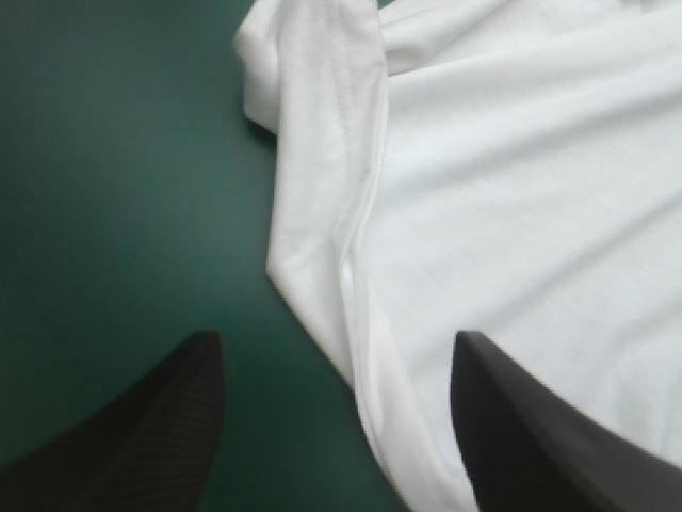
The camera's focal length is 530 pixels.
What would it take, sideways and vertically, for the arm to point at the white short-sleeved fabric T-shirt at (480, 152)? Reply in plain English. Lining up the fingers on the white short-sleeved fabric T-shirt at (480, 152) means moving them 68 mm right and 18 mm up.
By how much should the gripper move forward to bring its tips level with the white short-sleeved fabric T-shirt at (480, 152)? Reply in plain English. Along the gripper's pointing direction, the white short-sleeved fabric T-shirt at (480, 152) lies ahead of the fingertips by 145 mm.
